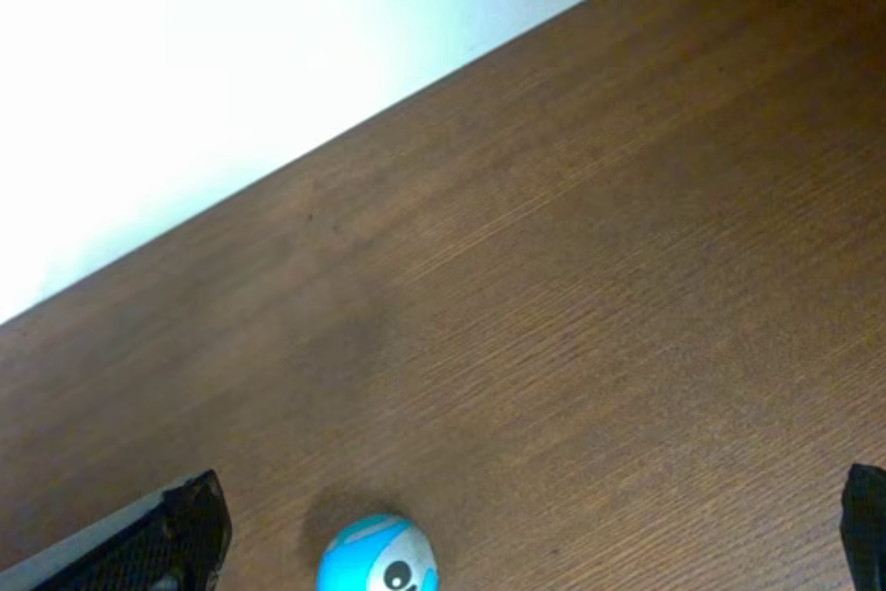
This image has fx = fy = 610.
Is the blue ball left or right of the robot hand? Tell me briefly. Going by the photo, left.
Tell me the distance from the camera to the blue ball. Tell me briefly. 0.281 meters, roughly.
